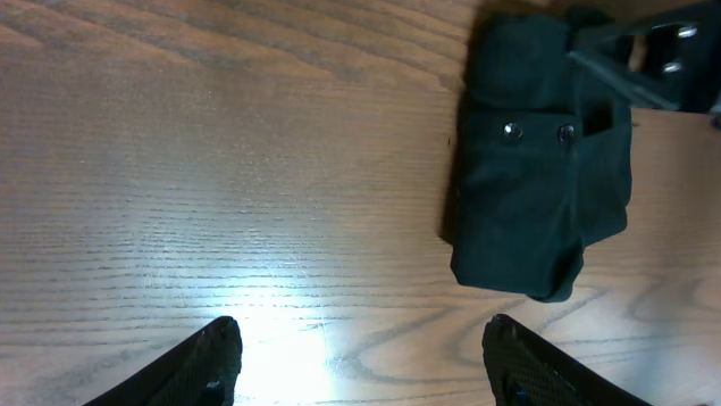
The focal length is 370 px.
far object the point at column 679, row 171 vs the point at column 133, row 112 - the point at column 679, row 171
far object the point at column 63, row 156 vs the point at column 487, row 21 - the point at column 487, row 21
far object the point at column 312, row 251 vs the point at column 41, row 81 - the point at column 312, row 251
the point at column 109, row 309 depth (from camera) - 238 millimeters
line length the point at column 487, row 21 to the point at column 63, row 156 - 292 millimeters
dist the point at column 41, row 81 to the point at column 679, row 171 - 552 millimeters
